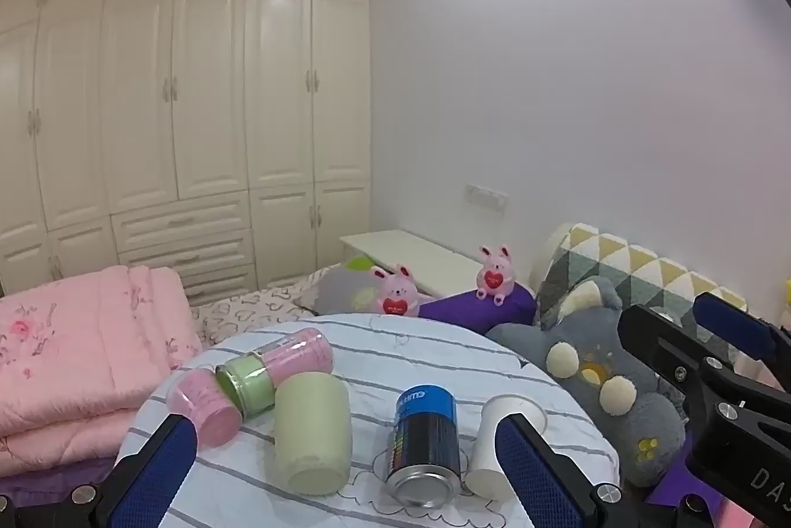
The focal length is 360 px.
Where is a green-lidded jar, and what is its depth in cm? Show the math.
Pixel: (245, 381)
Opposite edges: (233, 358), (260, 412)
Size in the image = √((260 − 233)² + (412 − 358)²) = 60 px
Physical size ≈ 6.6 cm
Distance from the camera = focal length × physical size / size in the image = 360 × 6.6 / 60 = 39.6 cm
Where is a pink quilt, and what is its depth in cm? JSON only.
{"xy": [47, 383], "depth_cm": 61.8}
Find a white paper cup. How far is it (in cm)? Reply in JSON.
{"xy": [486, 481], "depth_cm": 27.0}
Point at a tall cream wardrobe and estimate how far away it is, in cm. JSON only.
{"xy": [174, 89], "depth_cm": 142.8}
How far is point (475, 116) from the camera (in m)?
1.30
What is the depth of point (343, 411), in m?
0.33
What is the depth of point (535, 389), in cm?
41.6
